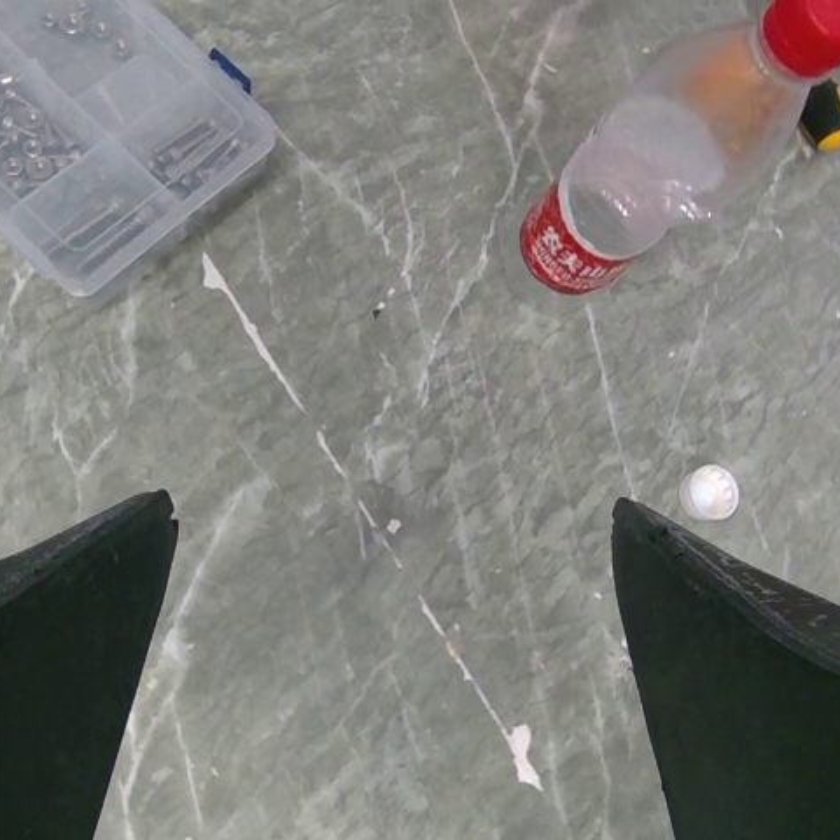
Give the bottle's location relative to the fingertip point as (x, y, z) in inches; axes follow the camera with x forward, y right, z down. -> (5.8, 4.4, -5.1)
